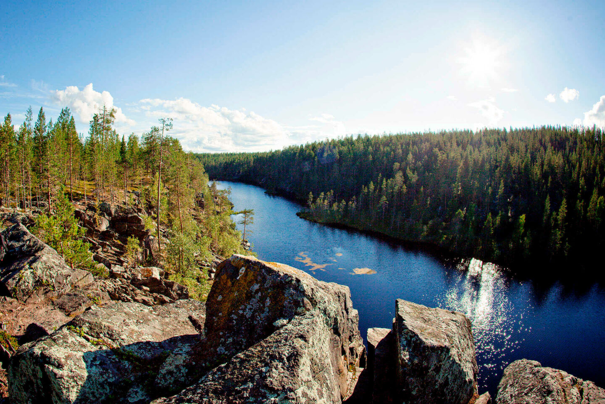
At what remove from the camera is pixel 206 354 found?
6.65m

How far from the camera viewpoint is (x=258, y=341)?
6898 mm

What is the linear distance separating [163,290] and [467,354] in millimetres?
18469

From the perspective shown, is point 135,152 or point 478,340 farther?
point 135,152

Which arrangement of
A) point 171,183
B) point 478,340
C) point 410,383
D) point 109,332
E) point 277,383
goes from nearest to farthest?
point 277,383 < point 109,332 < point 410,383 < point 478,340 < point 171,183

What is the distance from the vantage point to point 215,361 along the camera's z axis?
654 centimetres

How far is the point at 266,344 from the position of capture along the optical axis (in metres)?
5.60

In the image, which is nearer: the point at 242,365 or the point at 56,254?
the point at 242,365

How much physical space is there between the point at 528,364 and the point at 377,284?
43.8m

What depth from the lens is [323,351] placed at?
6328 millimetres

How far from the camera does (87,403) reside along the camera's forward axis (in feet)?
17.5

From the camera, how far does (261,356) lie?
5234 mm

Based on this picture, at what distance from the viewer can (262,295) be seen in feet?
24.8

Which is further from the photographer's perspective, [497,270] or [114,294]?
[497,270]

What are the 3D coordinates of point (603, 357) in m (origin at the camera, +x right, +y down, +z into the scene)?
(38.68, 19.97, 35.41)

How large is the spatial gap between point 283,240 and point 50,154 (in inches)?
1958

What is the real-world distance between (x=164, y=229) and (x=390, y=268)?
45557 millimetres

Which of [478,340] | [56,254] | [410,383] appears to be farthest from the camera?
[478,340]

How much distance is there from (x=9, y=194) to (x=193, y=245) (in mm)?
36383

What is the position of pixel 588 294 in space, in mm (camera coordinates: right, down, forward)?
(55697, 18021, 53531)

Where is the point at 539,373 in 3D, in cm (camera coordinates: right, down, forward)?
(745, 539, 866)

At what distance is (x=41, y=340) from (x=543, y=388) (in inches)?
512

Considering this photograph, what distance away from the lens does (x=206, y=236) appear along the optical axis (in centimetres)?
4303
